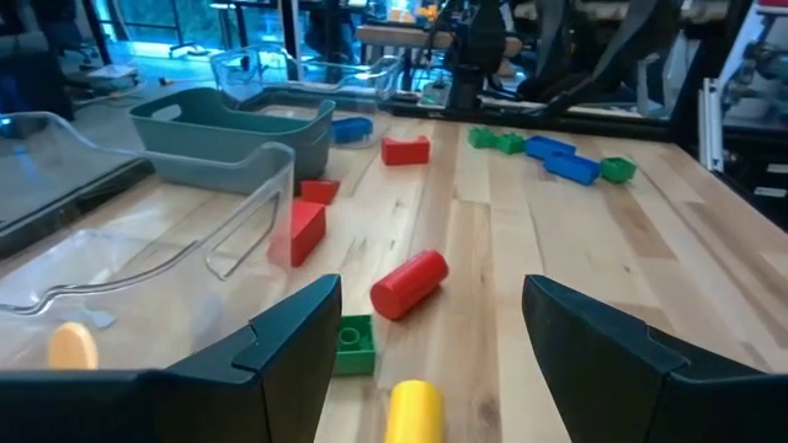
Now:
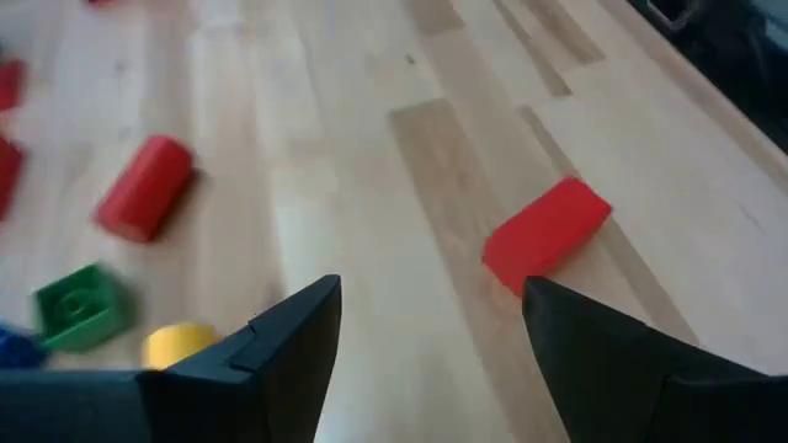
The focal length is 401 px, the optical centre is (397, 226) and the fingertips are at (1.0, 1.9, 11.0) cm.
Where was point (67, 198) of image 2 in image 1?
[345, 269]
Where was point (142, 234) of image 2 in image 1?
[398, 311]
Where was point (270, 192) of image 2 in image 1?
[496, 324]
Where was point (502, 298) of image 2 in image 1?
out of view
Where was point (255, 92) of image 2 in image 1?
[492, 250]
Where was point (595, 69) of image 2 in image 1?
out of view
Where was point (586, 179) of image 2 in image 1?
out of view
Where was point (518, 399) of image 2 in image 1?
out of view
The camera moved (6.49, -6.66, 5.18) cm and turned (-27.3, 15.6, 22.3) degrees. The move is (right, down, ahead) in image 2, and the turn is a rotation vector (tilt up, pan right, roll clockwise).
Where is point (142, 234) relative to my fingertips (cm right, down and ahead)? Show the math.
Same point in image 1: (398, 311)
Lens distortion: small
Without the rotation = (398, 311) rotated by (27.3, -15.6, -22.3) degrees = (282, 135)
Disparity in x = 282 − 142 = 140 px
Pixels from centre = 282 − 397 = -115 px
Depth = (focal length × move right − pixels from centre × move ahead) ÷ disparity = (401 × 6.49 − (-115) × 5.18) ÷ 140 = (2602.49 − (-595.7)) ÷ 140 = 3198.19 ÷ 140 = 22.8 cm
Right of the camera ≈ -14.7 cm
Down from the camera ≈ 0.5 cm
From the fingertips = (right, down, depth) − fingertips = (-14.7, 0.5, 22.8) − (1.0, 1.9, 11.0) = (-15.7, -1.4, 11.8) cm
If I closed now, would that point be between the fingertips? no
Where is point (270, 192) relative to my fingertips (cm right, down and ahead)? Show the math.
Same point in image 1: (496, 324)
Lens distortion: small
Without the rotation = (496, 324) rotated by (27.3, -15.6, -22.3) degrees = (378, 110)
Disparity in x = 378 − 270 = 108 px
Pixels from centre = 378 − 397 = -19 px
Depth = (focal length × move right − pixels from centre × move ahead) ÷ disparity = (401 × 6.49 − (-19) × 5.18) ÷ 108 = (2602.49 − (-98.42)) ÷ 108 = 2700.91 ÷ 108 = 25.0 cm
Right of the camera = (x − centre x) × depth ÷ focal length = (270 − 397) × 25.0 ÷ 401 = -7.9 cm
Down from the camera = (y − centre y) × depth ÷ focal length = (192 − 226) × 25.0 ÷ 401 = -2.1 cm
From the fingertips = (right, down, depth) − fingertips = (-7.9, -2.1, 25.0) − (1.0, 1.9, 11.0) = (-8.9, -4.0, 14.0) cm
If I closed now, would that point be between the fingertips? no
